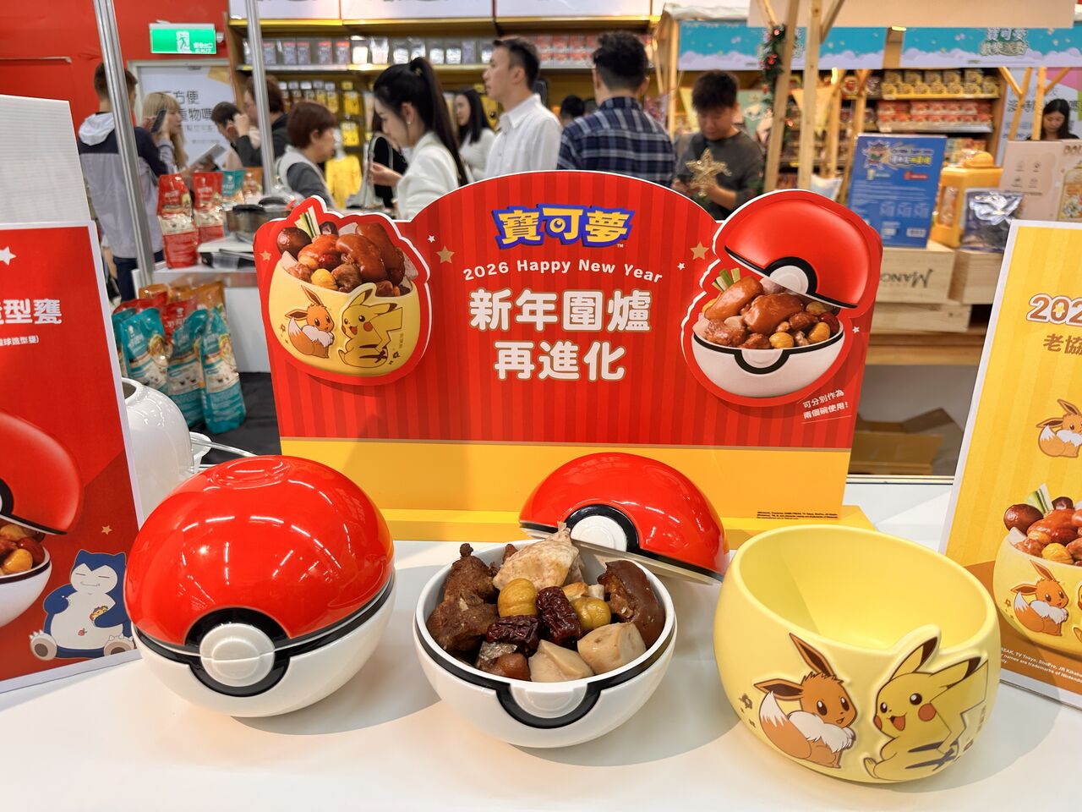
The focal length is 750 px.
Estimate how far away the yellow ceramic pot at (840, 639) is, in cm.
61.8
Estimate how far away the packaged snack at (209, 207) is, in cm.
263.9
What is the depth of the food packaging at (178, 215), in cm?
210.1
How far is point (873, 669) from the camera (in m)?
0.54
